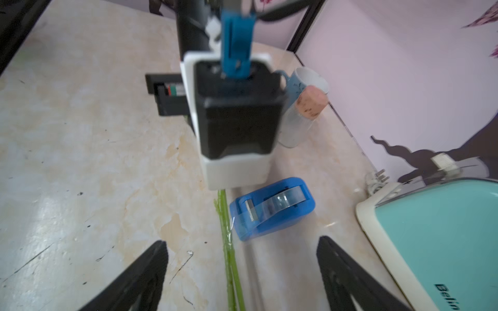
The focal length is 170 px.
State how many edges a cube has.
A cube has 12 edges.
What's the remaining forward stroke to the stems @ (227, 242) in centimeters?
9.5 cm
Relative to my fingertips, how far to the side is the stems @ (227, 242) in centimeters?
left: 2.2 cm
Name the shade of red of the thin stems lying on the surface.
They're green, not red
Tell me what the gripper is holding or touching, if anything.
Nothing that can be seen
How far forward must the end effector still travel before its fingertips draw even with the spot @ (269, 226) in centimeters?
10.5 cm
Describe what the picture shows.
A robot gripper or similar device is over a pale, stained surface with thin green stems, a blue item, a clear container with a brown top, and a white-rimmed mint-green object at the right.
